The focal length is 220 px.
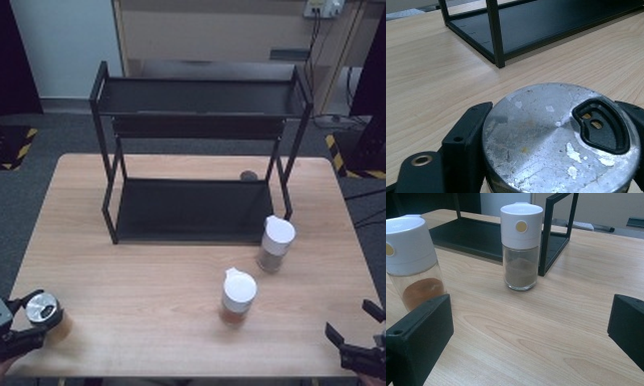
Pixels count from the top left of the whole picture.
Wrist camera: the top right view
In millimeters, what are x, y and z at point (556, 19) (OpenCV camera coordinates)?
(83, -152, 432)

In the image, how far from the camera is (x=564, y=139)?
75mm

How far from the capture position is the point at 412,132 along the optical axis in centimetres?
22.8

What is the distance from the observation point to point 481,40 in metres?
0.380

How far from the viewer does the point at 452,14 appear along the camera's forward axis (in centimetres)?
50.6

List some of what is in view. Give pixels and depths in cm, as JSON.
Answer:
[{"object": "scuffed silver metal lid", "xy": [558, 139], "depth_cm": 7.5}]

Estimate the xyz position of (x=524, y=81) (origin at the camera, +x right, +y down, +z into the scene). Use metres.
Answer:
(0.013, -0.019, 0.286)

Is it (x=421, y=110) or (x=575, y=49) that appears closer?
(x=421, y=110)

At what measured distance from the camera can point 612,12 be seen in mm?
458

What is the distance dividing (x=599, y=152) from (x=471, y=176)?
0.142 feet

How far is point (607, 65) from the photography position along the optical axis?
0.310 meters

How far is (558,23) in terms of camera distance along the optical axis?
0.416m

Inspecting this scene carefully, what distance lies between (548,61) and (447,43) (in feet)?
0.591

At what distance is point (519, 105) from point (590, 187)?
1.62 inches

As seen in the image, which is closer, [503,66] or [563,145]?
[563,145]

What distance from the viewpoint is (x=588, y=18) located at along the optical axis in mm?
433

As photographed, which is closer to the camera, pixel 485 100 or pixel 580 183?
pixel 580 183

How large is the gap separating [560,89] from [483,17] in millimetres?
416
